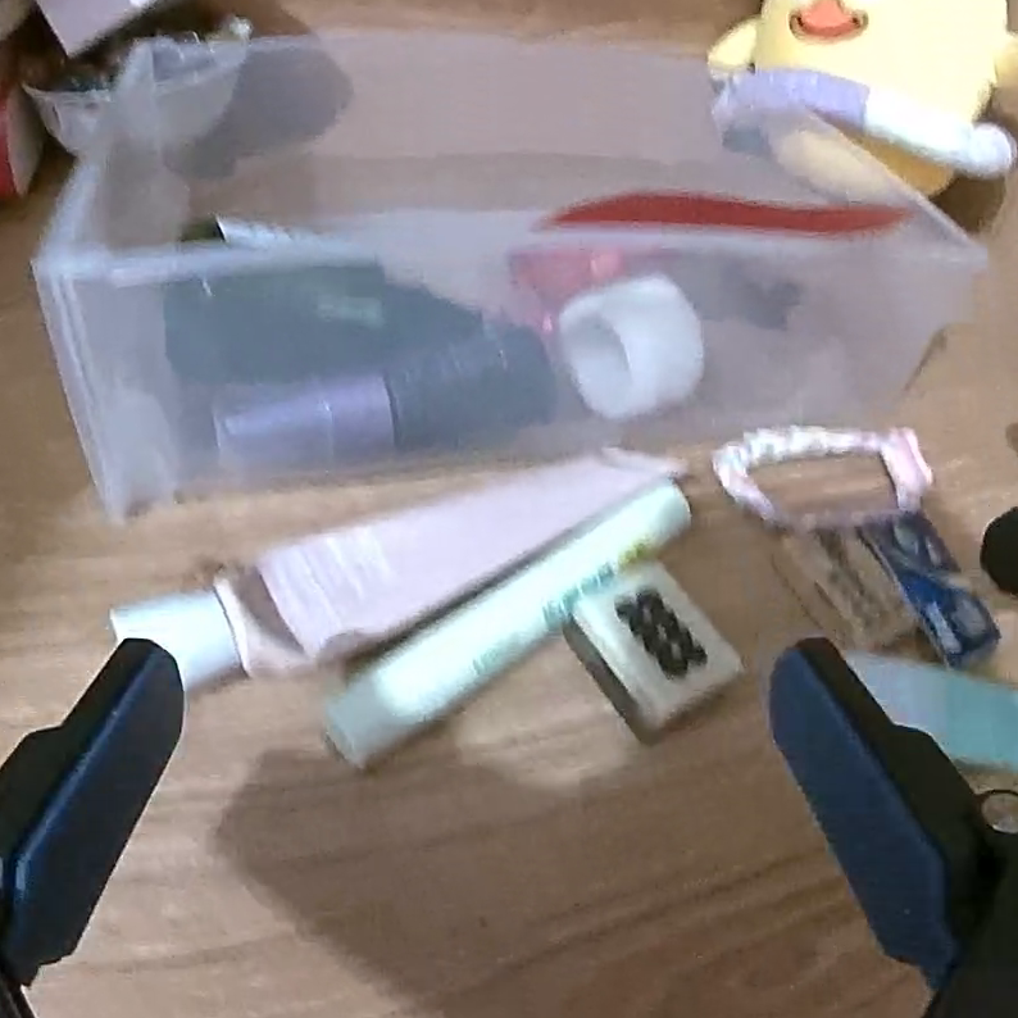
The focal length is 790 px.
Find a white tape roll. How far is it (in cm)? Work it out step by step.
Position in the image: (632, 349)
Opposite edges: (566, 371), (700, 322)
Apparent size = sqrt((700 - 566)^2 + (371 - 322)^2) = 143 px
Actual size ≈ 3.7 cm
Distance from the camera = focal length * actual size / apparent size = 790 * 3.7 / 143 = 20.4 cm
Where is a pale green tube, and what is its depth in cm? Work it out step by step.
Position in the image: (517, 618)
Opposite edges: (486, 586), (529, 654)
Apparent size = sqrt((529 - 486)^2 + (654 - 586)^2) = 80 px
Actual size ≈ 1.8 cm
Distance from the camera = focal length * actual size / apparent size = 790 * 1.8 / 80 = 17.8 cm
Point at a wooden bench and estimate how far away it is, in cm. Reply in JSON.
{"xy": [350, 1016], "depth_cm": 11.3}
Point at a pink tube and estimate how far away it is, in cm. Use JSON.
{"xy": [427, 560], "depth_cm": 17.9}
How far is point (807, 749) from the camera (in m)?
0.09
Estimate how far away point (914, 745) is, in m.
0.08
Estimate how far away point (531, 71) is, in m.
0.29
